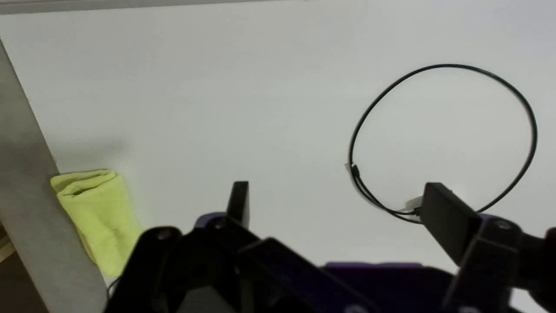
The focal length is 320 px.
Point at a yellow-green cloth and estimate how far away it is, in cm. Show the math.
Pixel: (91, 191)
Endpoints: (78, 230), (130, 202)
Span in pixels = √((130 − 78)² + (230 − 202)²) = 59 px
Physical span ≈ 9.4 cm
Depth = focal length × physical span ÷ span in pixels = 320 × 9.4 ÷ 59 = 51.0 cm
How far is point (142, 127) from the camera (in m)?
0.487
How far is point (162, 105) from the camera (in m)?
0.467
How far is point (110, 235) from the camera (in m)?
0.553
